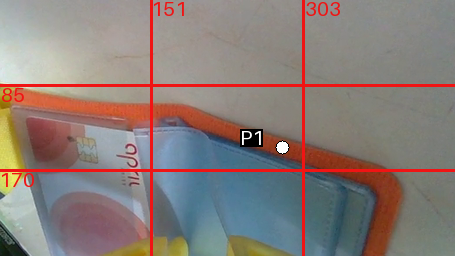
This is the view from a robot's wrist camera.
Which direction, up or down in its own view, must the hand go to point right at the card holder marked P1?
Looks like up.
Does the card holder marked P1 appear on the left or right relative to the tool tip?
Right, I think.
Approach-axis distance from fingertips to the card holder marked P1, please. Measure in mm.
19 mm more.
